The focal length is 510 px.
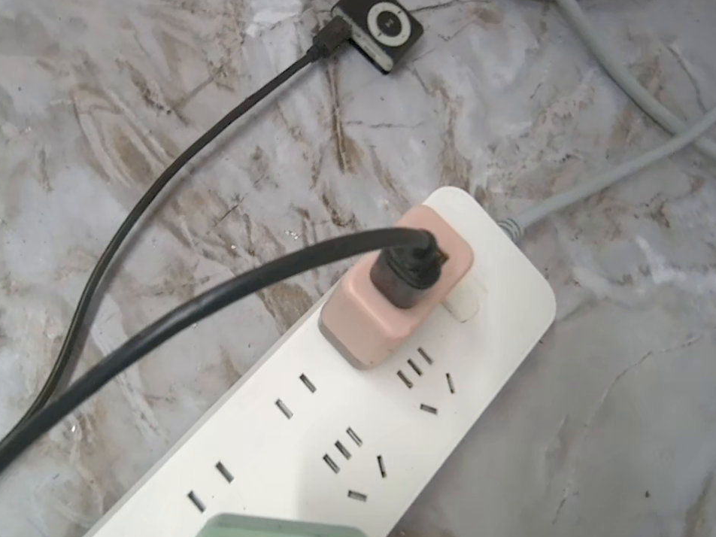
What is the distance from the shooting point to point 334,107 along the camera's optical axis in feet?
0.840

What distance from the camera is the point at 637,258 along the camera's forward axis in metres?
0.295

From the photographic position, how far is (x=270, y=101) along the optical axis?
0.245 m

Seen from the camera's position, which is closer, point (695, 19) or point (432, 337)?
point (432, 337)

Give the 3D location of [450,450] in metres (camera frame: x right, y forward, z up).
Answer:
(0.034, 0.195, -0.065)

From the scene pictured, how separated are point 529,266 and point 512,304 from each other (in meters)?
0.019

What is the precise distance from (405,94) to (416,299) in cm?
15.2

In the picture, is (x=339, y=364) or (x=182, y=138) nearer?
(x=339, y=364)

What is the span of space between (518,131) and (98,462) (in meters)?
0.254

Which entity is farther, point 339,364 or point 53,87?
point 53,87

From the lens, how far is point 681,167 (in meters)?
0.325

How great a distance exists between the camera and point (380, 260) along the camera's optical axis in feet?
0.483

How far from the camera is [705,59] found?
358mm

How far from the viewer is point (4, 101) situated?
200 mm

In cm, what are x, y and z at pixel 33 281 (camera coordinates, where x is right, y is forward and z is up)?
(-12.9, 18.4, -0.5)

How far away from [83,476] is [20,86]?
155 millimetres

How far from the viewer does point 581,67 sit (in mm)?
321

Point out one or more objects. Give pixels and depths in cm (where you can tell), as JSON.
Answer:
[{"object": "white power strip", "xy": [273, 429], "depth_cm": 17.4}, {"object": "black cable", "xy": [275, 268]}, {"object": "pink charger", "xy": [380, 314], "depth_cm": 15.2}]
